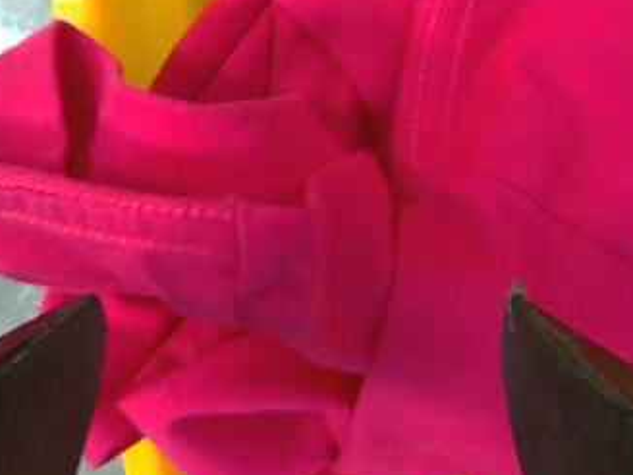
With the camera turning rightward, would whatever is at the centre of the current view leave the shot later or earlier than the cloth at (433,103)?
Earlier

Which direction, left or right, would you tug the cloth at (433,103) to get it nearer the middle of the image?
Left

